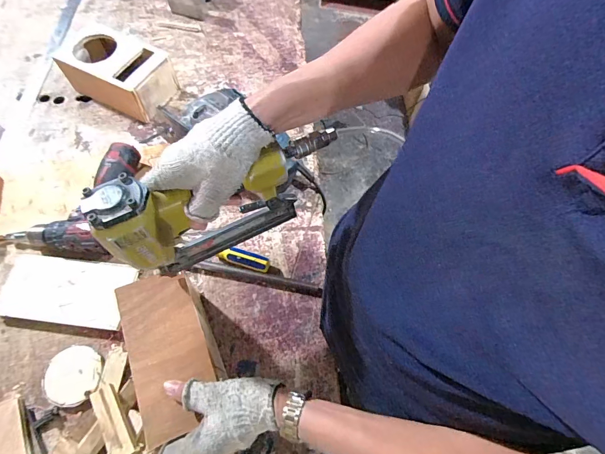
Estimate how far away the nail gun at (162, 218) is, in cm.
41.5
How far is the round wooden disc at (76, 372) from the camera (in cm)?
51.6
